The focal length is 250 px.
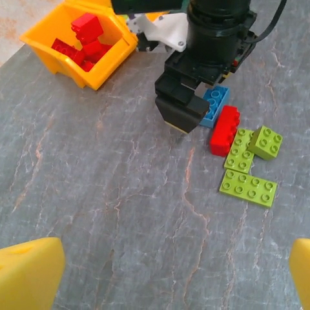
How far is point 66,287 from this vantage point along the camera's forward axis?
0.32m

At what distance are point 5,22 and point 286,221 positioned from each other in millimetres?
698

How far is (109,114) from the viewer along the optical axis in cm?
43.9

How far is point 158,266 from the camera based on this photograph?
0.30 meters

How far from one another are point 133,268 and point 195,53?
258 mm

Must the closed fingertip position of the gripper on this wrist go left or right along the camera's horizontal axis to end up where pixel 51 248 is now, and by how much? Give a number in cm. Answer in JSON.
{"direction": "left", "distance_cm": 4.3}

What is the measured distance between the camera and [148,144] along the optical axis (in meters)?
0.39

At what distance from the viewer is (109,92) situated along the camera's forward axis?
466 millimetres

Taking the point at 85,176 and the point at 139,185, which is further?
the point at 85,176

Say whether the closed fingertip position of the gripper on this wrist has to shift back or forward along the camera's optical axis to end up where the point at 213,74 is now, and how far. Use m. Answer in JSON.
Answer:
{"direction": "forward", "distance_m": 0.174}

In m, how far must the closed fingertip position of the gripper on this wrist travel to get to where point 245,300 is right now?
0.22

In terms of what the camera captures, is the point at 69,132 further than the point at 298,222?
Yes

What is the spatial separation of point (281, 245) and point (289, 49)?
1.037 feet

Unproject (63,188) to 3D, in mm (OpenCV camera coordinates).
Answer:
(-137, 50, 391)

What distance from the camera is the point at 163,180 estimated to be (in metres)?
0.35

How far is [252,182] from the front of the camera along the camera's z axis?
0.30 meters

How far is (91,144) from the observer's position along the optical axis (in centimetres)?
41.7

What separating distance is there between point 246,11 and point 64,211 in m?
0.33

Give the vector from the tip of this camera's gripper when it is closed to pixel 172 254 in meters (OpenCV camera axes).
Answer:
(0.014, 0.084, 0.209)

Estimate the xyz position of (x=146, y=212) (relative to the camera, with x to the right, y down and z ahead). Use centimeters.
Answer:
(-1.0, 7.5, 33.7)

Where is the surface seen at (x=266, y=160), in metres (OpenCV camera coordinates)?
(0.147, 0.007, 0.325)

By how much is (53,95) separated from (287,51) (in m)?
0.43

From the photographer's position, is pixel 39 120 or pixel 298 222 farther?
pixel 39 120

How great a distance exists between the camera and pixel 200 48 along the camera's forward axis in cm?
25.9

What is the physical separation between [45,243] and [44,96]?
0.48m

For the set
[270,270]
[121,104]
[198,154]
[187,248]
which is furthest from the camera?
[121,104]

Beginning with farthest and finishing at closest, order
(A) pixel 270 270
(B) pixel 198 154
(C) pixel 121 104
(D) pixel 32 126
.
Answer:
(D) pixel 32 126 > (C) pixel 121 104 > (B) pixel 198 154 > (A) pixel 270 270
